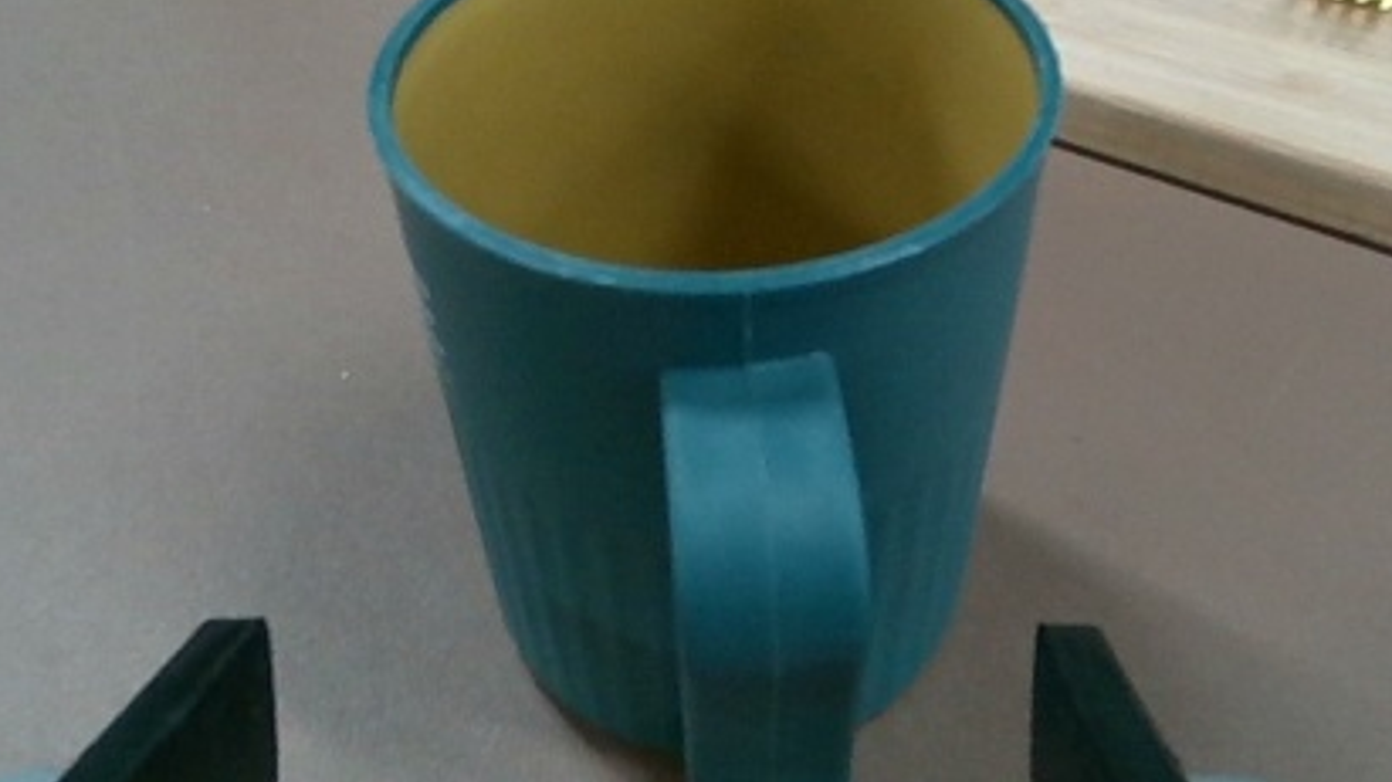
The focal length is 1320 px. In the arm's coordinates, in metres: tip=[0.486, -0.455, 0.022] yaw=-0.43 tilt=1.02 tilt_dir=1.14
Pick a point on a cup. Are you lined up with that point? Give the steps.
Cup: pixel (709, 292)
Where the gripper would land if lowered vertically: (653, 700)
Error right in the picture ≈ 0.009 m
Error up in the picture ≈ 0.002 m
Picture right, in the arm's axes = (cos(yaw), sin(yaw)) = (cos(-0.43), sin(-0.43)) = (0.909, -0.417)
Picture up, in the arm's axes = (-sin(yaw), cos(yaw)) = (0.417, 0.909)
Move = error right × picture right + error up × picture up = 0.009 × (0.909, -0.417) + 0.002 × (0.417, 0.909) = (0.009, -0.002) m
New position = tip + move = (0.486, -0.455) + (0.009, -0.002) = (0.495, -0.457) m
Length of the move = √(0.009² + (-0.002)²) = 0.009 m
Lined up (within 0.02 m)? 0.009 < 0.02, so yes
